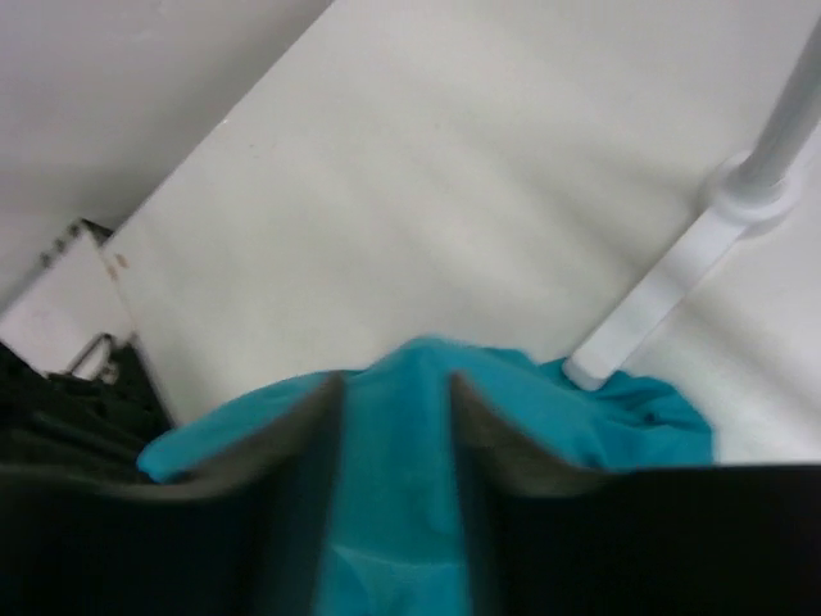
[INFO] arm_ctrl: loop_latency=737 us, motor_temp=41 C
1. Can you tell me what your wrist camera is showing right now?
A crumpled piece of teal fabric lies on a plain white surface beside a white stand-like bar and pole, with dark, blurry gripper fingers at the bottom of the view.
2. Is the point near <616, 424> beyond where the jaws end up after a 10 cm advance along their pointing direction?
no
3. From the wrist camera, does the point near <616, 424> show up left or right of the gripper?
right
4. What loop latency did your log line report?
The reported loop latency was 737 us.
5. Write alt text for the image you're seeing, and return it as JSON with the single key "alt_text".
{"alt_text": "Teal cloth bunched up on a white surface next to a white bar and upright pole, seen past dark gripper fingers."}
